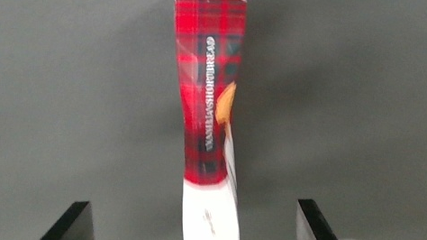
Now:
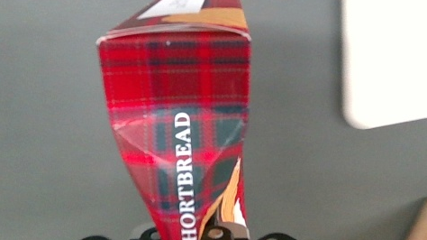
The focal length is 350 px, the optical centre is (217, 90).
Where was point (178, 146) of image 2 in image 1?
moved
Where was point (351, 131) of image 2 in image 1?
out of view
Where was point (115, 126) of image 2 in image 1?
moved
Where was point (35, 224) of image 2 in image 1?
[146, 231]
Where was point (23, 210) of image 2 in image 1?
[128, 219]
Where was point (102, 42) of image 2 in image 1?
moved
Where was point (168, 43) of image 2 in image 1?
moved
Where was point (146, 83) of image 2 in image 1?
moved
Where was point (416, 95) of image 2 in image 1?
out of view
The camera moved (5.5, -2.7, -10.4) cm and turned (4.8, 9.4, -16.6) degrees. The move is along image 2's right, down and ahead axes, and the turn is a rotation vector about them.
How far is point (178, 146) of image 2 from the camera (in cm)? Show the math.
Match in image 1: it moved, so can't triangulate
Depth ≈ 9.5 cm
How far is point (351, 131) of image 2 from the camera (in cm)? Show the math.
Match in image 1: out of view, so can't triangulate
Depth ≈ 46.5 cm
